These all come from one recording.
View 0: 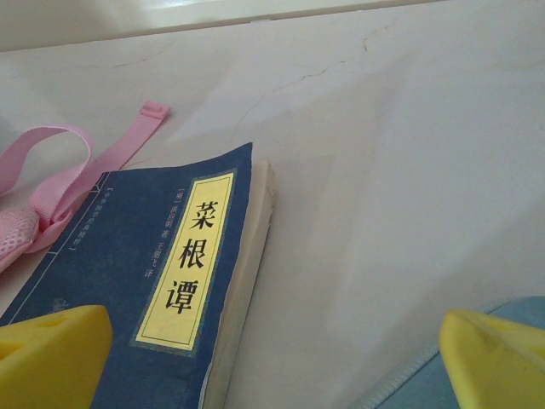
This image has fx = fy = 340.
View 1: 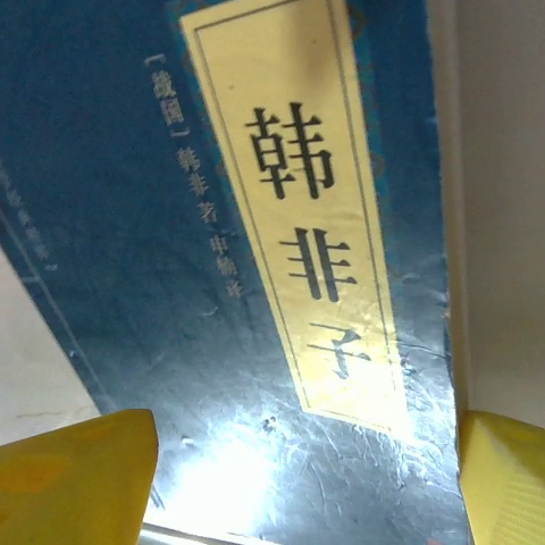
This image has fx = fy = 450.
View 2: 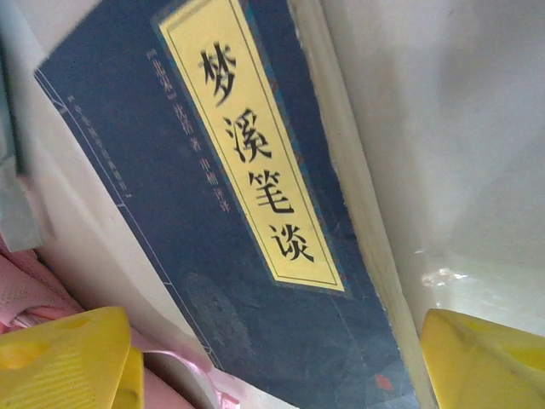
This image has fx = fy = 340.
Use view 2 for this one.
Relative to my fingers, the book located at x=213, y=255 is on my left.
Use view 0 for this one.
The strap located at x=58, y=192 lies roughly 19.3 centimetres from the fingertips.
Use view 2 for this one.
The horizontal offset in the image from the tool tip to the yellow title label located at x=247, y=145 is 0.9 centimetres left.
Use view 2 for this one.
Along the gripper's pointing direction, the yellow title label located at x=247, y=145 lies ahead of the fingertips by 2.8 centimetres.
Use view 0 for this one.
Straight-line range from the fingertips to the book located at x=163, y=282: 9.2 centimetres.
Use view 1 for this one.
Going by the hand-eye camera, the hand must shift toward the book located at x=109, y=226 up.
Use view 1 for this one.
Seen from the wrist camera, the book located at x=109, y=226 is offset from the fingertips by 4.8 centimetres left.
